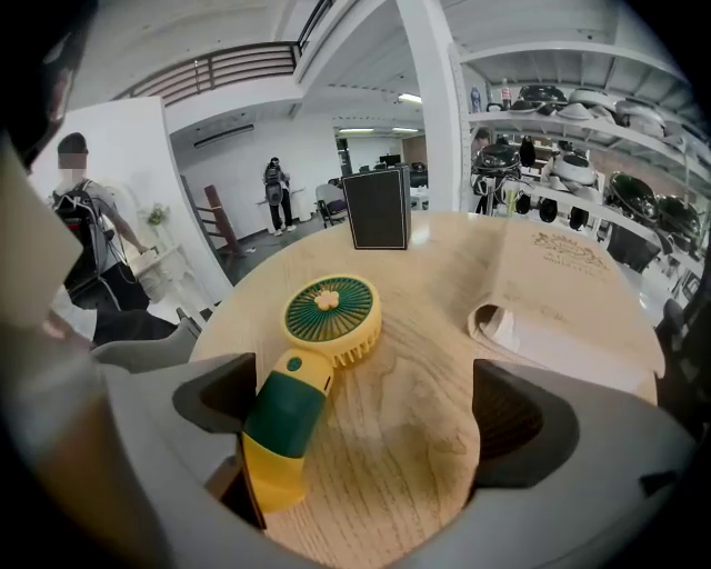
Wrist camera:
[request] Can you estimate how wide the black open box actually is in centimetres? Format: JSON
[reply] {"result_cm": 9}
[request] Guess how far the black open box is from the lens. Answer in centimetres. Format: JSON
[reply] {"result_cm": 23}
